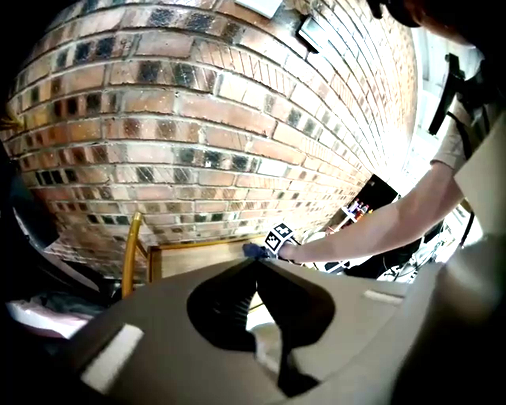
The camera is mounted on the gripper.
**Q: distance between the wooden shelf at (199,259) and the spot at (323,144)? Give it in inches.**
25.8

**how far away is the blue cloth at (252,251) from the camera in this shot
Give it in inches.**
19.0

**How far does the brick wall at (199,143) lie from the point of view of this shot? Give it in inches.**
10.1

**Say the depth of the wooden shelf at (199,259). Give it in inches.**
15.5

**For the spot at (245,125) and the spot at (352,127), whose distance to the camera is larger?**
spot at (352,127)

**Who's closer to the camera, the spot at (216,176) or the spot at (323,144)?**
spot at (216,176)

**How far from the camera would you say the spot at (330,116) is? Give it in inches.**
13.1

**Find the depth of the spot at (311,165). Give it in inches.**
18.7

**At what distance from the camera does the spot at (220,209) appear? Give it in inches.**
17.4

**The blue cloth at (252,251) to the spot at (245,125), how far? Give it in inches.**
17.8

